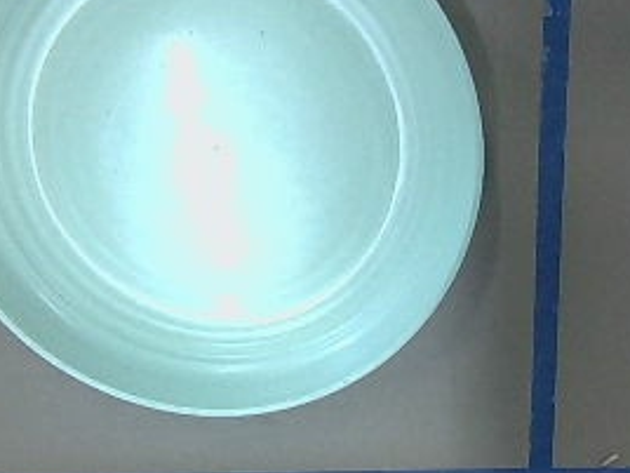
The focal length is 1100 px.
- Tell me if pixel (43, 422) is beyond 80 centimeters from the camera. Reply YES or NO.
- NO
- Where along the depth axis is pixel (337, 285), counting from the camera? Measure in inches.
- That's 16.7 inches.
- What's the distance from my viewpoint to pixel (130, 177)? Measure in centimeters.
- Approximately 42.2 centimeters.
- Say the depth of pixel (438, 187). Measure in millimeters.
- 406 millimeters.
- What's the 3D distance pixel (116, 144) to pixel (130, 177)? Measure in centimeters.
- Somewhere around 1.3 centimeters.
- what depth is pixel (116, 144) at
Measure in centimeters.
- About 41.9 centimeters.
